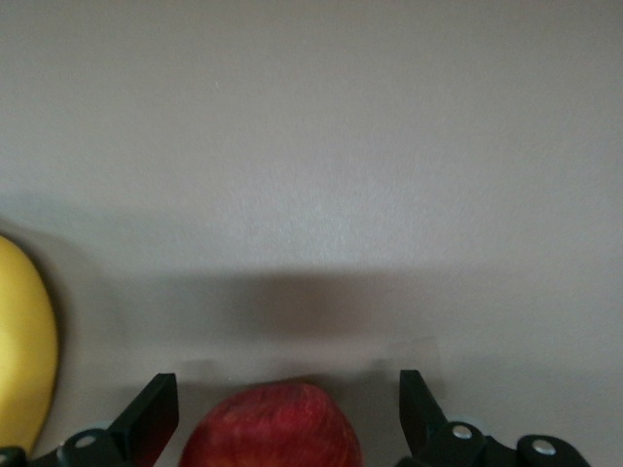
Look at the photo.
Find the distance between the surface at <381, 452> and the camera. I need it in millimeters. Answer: About 171 mm.
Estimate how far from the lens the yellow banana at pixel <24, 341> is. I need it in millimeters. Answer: About 159 mm from the camera.
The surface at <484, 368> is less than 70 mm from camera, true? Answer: No.
